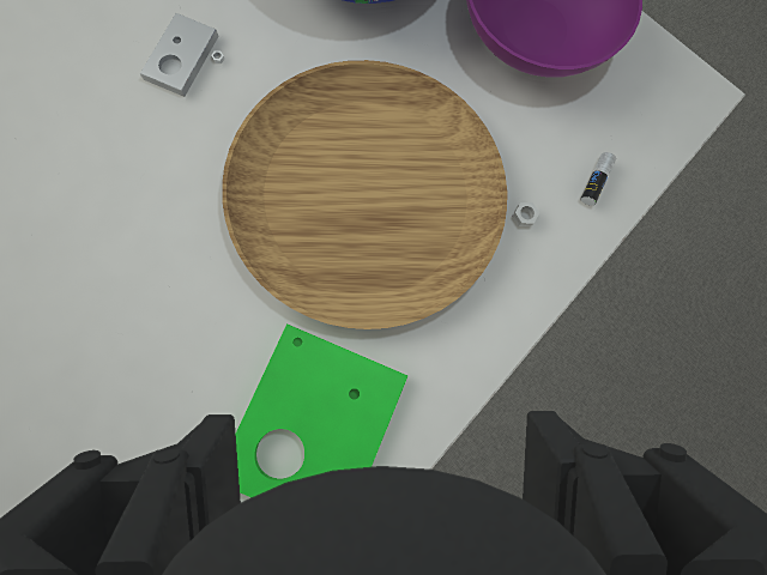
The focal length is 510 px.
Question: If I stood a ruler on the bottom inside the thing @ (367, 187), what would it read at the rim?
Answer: 0.6 inches.

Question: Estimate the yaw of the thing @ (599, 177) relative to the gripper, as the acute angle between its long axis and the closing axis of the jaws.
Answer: 62 deg.

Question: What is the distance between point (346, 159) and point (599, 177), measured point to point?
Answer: 9.0 inches.

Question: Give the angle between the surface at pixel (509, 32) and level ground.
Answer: 1 deg.

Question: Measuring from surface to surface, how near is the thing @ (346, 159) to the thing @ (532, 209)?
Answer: 0.5 inches.

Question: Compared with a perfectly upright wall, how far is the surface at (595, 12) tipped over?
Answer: 48 deg.

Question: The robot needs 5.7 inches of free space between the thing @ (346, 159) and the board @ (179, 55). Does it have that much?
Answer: No.

